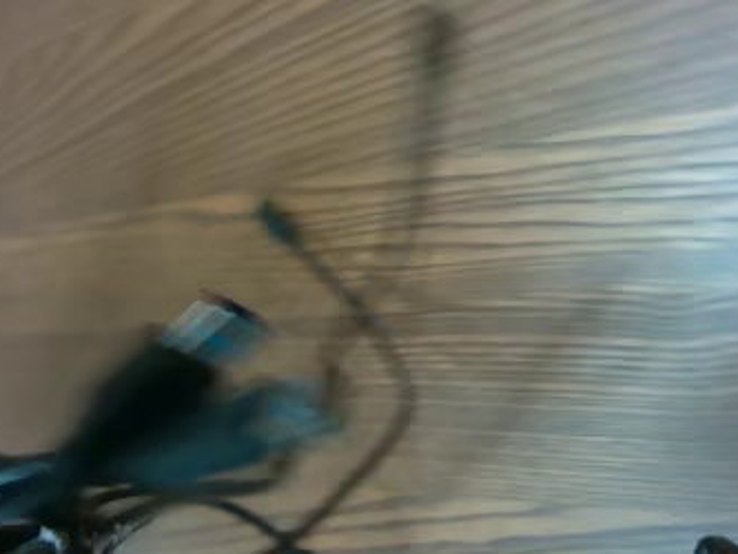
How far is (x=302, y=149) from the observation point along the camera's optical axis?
0.386m

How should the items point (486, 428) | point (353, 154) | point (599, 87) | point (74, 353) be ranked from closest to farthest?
point (599, 87) → point (486, 428) → point (353, 154) → point (74, 353)

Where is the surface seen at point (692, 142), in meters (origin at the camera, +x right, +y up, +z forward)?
(0.131, 0.054, 0.286)

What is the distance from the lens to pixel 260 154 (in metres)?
0.400

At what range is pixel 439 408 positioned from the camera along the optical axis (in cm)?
34.5

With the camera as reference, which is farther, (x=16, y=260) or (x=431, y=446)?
(x=16, y=260)

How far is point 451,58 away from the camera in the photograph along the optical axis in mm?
341

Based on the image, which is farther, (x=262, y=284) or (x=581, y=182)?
(x=262, y=284)

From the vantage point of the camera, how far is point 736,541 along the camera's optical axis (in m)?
0.277

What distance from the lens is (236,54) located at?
16.09 inches

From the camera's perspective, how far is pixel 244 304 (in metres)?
0.407

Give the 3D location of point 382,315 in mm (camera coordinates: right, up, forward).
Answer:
(7, -20, 361)

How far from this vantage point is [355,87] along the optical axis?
1.207 feet

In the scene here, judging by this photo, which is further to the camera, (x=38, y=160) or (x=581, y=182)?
(x=38, y=160)

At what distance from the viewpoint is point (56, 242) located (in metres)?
0.491

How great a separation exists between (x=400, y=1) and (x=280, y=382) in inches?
8.10

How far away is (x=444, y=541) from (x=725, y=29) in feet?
0.845

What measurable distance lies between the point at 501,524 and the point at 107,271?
0.291m

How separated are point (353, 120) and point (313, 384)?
0.139 metres

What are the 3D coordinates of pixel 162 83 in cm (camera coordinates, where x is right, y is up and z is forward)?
(-12.2, 11.5, 43.8)

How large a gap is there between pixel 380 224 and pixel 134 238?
175 mm

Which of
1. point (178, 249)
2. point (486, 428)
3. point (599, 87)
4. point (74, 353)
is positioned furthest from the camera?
point (74, 353)

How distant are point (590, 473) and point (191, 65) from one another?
1.021ft
